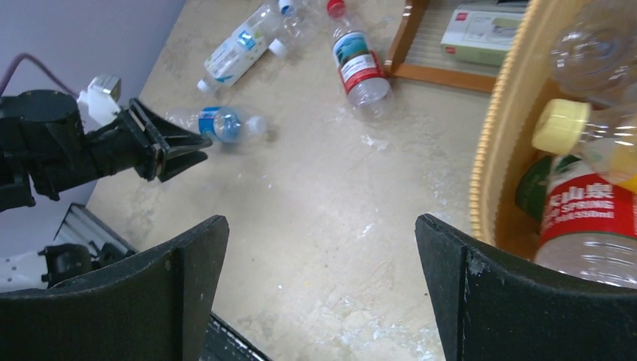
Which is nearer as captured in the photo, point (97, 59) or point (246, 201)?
point (246, 201)

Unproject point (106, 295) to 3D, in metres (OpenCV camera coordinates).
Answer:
(-0.045, 0.023, 0.066)

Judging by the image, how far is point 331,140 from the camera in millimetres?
521

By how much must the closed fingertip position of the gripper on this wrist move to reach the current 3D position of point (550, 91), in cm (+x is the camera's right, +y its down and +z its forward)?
(14.5, -7.5, 5.4)

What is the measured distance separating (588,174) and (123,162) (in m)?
0.497

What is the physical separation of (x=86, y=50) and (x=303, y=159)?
57.9cm

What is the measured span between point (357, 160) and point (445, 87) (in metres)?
0.162

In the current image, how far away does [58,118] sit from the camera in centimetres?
34.1

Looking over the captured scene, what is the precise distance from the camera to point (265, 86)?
0.614m

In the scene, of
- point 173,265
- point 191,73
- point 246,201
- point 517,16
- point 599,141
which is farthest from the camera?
point 191,73

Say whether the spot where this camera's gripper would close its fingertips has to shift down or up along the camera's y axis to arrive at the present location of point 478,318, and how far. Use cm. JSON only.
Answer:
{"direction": "down", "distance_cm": 2.2}

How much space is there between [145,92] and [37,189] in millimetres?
458

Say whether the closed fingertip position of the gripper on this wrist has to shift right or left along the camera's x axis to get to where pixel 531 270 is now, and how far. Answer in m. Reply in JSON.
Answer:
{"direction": "right", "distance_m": 0.054}

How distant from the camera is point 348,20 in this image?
0.536 meters

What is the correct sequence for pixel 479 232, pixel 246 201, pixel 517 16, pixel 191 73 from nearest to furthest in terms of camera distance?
1. pixel 479 232
2. pixel 517 16
3. pixel 246 201
4. pixel 191 73

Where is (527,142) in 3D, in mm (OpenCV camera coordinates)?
(149, -31, 235)

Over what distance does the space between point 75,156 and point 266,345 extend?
0.361m

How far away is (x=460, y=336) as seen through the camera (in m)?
0.101

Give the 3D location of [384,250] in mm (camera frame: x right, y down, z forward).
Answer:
(81, 89, 443)

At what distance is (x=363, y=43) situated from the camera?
47.3cm

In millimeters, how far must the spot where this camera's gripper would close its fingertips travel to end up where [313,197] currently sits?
361

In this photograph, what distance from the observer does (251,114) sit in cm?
61.1

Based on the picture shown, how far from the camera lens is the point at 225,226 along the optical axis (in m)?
0.145

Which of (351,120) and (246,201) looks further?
(246,201)

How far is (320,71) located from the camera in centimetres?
56.6

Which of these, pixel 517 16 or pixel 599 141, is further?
pixel 517 16

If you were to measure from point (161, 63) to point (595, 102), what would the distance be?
853 mm
